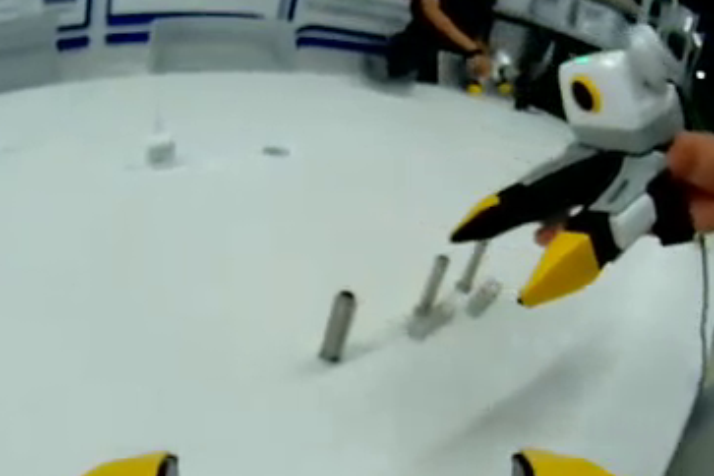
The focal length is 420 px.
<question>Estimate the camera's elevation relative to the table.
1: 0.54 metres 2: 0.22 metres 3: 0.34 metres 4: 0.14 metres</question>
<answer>2</answer>
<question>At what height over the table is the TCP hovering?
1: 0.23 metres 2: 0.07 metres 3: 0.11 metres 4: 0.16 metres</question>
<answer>3</answer>
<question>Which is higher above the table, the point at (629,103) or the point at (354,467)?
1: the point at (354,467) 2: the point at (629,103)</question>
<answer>2</answer>
